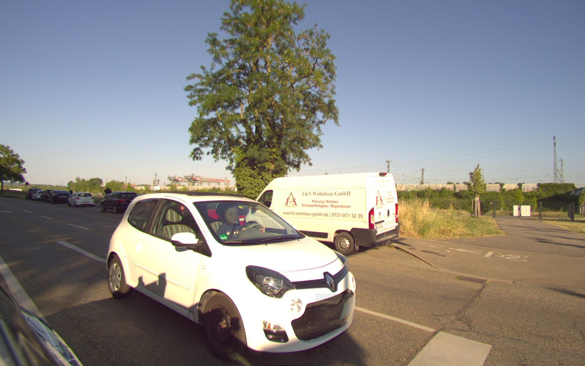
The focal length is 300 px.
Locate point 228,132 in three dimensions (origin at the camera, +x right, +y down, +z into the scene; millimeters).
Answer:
(-3863, -3084, 19548)

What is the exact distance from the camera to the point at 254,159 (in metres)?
21.4

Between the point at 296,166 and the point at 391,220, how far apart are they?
14128mm

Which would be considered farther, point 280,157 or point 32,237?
point 280,157

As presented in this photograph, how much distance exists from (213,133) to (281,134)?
5.73m

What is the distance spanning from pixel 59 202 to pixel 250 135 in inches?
1138

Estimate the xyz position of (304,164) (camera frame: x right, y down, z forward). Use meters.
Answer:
(1.24, -1.26, 22.36)

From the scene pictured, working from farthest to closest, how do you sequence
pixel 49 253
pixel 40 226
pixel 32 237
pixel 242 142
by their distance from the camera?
pixel 242 142, pixel 40 226, pixel 32 237, pixel 49 253

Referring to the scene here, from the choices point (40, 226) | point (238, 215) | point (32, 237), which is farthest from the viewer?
point (40, 226)

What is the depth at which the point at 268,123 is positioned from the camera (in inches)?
814

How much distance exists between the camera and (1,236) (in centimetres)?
938

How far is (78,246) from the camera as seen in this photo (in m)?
8.13

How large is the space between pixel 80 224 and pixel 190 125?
817cm

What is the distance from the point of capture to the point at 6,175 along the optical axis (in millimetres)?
65428

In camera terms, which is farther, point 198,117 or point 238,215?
point 198,117

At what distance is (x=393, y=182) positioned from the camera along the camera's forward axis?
1006cm

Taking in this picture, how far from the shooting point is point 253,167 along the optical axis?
21603 mm

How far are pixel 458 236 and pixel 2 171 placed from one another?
86728mm

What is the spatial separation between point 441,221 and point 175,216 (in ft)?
41.2

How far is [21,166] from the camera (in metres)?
71.8

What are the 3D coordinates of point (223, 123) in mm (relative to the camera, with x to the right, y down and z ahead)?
(-4888, -4305, 23010)

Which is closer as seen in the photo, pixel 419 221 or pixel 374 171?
pixel 374 171

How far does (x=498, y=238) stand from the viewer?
13151 millimetres
